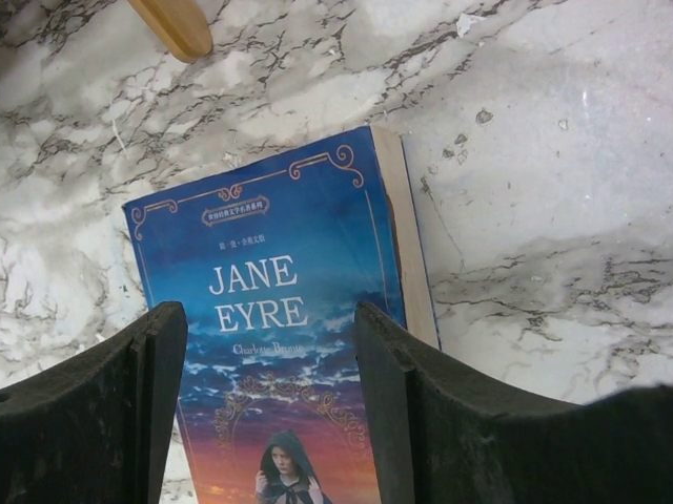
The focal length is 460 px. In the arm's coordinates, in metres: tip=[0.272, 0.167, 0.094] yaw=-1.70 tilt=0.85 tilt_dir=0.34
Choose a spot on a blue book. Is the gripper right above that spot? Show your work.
Blue book: at (277, 242)
Where the gripper would land: (326, 284)
Error right in the picture ≈ -0.023 m
Error up in the picture ≈ 0.017 m
Picture right, in the arm's axes = (cos(yaw), sin(yaw)) = (cos(-1.70), sin(-1.70)) = (-0.129, -0.992)
Picture up, in the arm's axes = (-sin(yaw), cos(yaw)) = (0.992, -0.129)
Move = error right × picture right + error up × picture up = -0.023 × (-0.129, -0.992) + 0.017 × (0.992, -0.129) = (0.020, 0.021) m
Goal = tip + move = (0.272, 0.167) + (0.020, 0.021) = (0.292, 0.188) m
Length of the move = √(0.020² + 0.021²) = 0.029 m
Lined up (within 0.02 m)? 0.029 ≥ 0.02, so no
